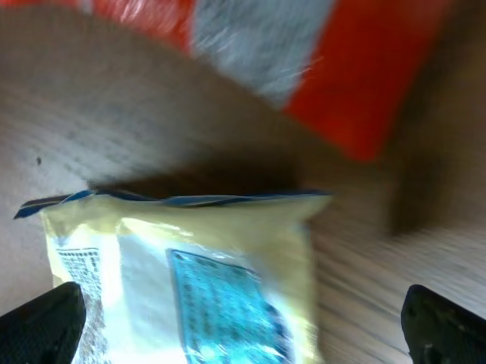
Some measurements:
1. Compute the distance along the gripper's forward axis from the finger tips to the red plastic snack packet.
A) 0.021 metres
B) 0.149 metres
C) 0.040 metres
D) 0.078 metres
A) 0.021 metres
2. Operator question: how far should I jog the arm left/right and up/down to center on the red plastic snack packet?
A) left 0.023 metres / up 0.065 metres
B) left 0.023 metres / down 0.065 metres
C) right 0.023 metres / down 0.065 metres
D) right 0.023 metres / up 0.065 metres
D) right 0.023 metres / up 0.065 metres
